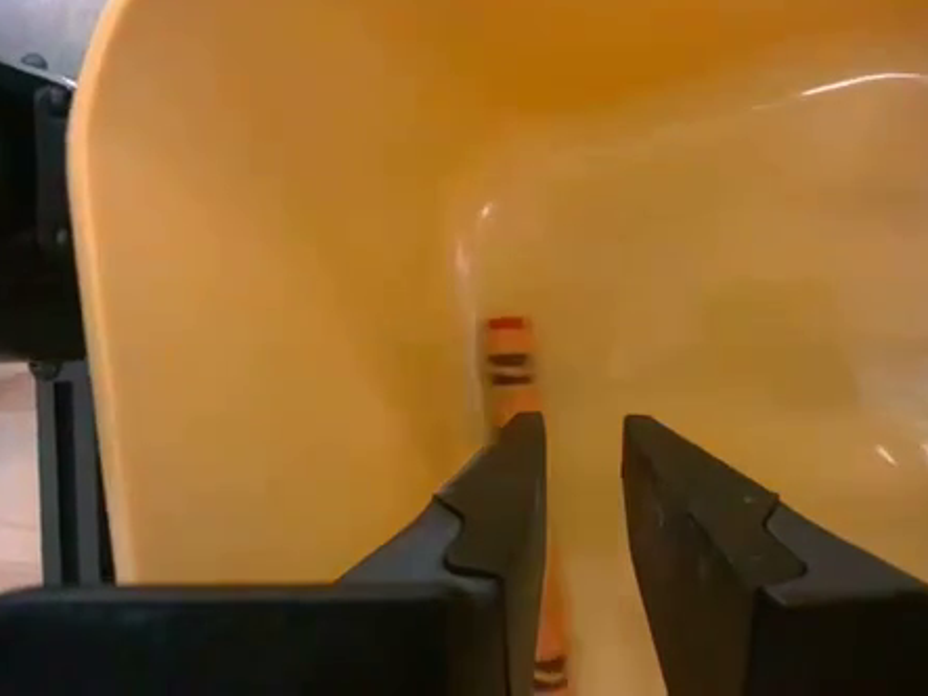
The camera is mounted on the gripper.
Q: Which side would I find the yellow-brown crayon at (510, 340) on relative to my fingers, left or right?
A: Left
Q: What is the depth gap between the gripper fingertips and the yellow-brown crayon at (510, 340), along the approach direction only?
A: 33 millimetres
